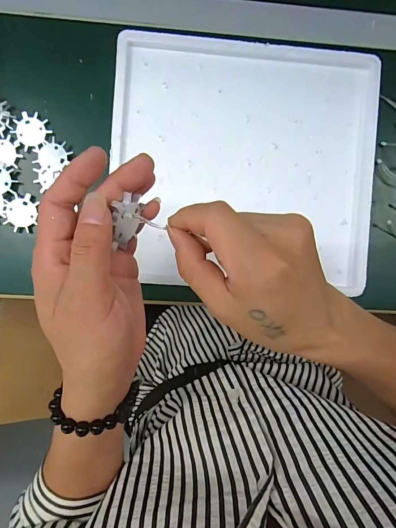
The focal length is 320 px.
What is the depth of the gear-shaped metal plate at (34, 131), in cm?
33.8
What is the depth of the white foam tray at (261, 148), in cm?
33.8
